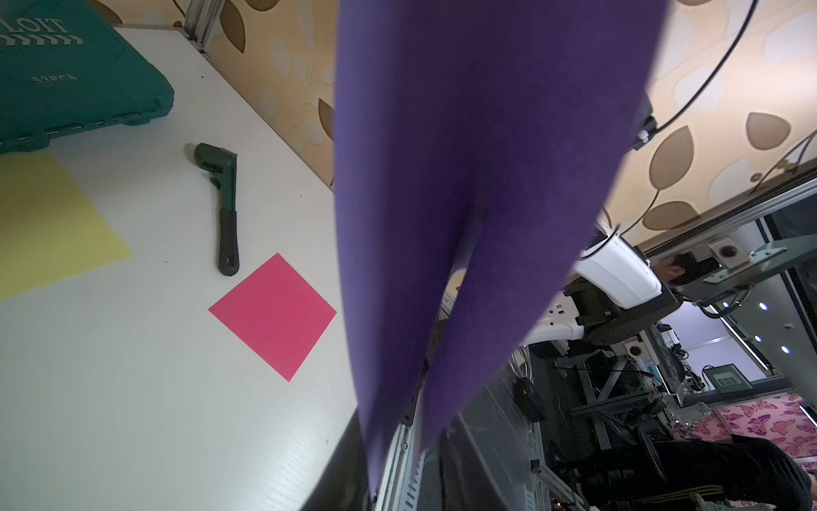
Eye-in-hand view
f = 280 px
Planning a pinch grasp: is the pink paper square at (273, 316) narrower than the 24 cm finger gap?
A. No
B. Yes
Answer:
B. Yes
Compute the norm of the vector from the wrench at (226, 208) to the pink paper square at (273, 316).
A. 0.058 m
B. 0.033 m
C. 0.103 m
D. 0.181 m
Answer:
D. 0.181 m
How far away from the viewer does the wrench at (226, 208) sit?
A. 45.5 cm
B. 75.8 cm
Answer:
A. 45.5 cm
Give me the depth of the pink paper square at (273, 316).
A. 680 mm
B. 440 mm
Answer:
B. 440 mm
